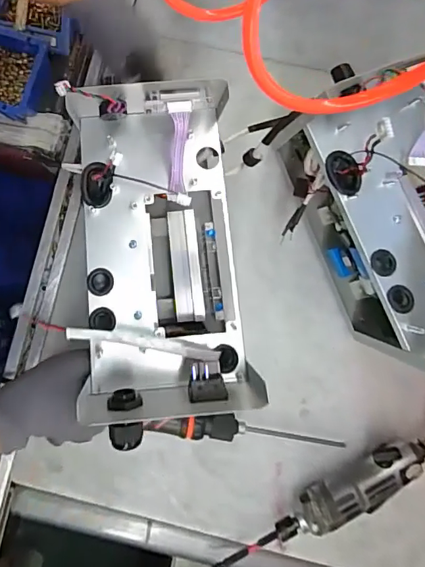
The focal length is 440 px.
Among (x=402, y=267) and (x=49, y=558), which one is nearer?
(x=402, y=267)

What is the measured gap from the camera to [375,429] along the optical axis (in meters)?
0.637

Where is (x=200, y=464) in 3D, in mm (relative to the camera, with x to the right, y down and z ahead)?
(-24, 190, 617)

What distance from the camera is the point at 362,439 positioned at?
2.078 feet

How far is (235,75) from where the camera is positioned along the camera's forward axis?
1.914 feet

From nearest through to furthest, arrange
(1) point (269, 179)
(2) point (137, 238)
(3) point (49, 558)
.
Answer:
(2) point (137, 238), (1) point (269, 179), (3) point (49, 558)

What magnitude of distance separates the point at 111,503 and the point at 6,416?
23.1cm

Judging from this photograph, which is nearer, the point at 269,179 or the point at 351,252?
the point at 351,252

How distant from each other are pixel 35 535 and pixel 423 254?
3.922 ft

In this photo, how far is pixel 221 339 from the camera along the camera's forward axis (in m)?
0.466

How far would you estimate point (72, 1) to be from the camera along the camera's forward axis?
34.6 centimetres

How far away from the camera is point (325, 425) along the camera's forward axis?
0.636 metres

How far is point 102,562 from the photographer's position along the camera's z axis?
4.102 ft

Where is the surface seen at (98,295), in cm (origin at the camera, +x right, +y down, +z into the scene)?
(-11.6, 0.2, 44.3)

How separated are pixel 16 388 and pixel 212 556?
336 millimetres

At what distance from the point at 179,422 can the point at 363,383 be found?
0.773 feet

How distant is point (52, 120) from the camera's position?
527mm

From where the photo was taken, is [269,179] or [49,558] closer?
[269,179]

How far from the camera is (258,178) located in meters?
0.594

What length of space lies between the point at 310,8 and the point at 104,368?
0.554 metres

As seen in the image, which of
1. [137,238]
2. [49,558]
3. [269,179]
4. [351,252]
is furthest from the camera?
[49,558]

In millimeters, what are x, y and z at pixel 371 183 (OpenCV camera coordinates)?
(168, -120, 488)

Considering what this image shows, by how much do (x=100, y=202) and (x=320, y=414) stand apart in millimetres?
386
